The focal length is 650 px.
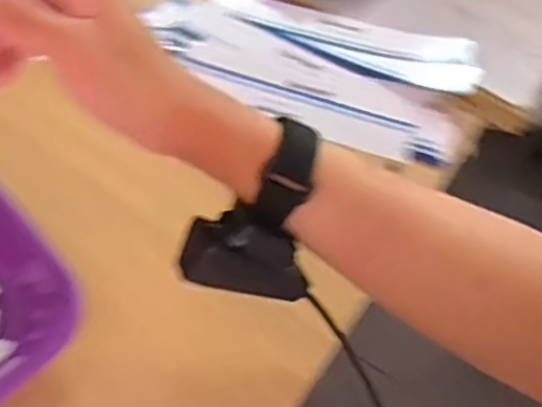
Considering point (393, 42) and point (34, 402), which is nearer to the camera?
point (34, 402)

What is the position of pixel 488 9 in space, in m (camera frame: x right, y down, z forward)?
(0.196, -0.177, 0.606)

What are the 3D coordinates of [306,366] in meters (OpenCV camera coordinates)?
(0.021, 0.103, 0.421)

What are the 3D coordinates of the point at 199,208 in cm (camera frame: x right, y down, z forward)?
(-5.3, 0.3, 46.5)

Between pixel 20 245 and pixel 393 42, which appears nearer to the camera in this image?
pixel 20 245

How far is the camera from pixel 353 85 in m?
0.542

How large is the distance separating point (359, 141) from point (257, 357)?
0.650ft

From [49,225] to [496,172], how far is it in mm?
1032

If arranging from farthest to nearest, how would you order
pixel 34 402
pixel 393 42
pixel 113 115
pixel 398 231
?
pixel 393 42 → pixel 34 402 → pixel 398 231 → pixel 113 115

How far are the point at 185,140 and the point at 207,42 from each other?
254 millimetres

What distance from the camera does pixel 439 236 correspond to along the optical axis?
0.339 metres

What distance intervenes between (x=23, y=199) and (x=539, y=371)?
35.2cm

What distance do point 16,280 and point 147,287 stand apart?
0.088m

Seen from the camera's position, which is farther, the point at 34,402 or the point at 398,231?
the point at 34,402

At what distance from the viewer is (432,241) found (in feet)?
1.111

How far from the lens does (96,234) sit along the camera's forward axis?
1.504 feet

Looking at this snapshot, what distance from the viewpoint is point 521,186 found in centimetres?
130.0

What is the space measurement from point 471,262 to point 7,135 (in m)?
0.349

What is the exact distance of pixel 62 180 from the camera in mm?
476

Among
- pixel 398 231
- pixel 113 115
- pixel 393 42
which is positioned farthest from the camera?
pixel 393 42

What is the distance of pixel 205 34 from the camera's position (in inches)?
21.75

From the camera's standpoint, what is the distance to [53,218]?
0.462 metres

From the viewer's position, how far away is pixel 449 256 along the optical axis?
33.9 centimetres
